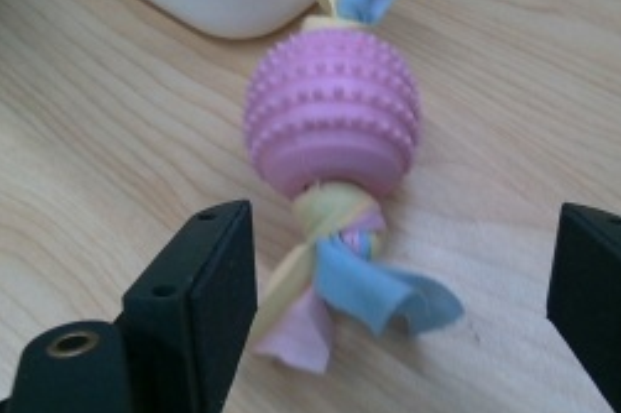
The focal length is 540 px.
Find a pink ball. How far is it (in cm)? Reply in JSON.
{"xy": [332, 95], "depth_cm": 14.7}
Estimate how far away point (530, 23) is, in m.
0.235
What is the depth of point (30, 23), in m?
0.236
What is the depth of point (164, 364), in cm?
7.1
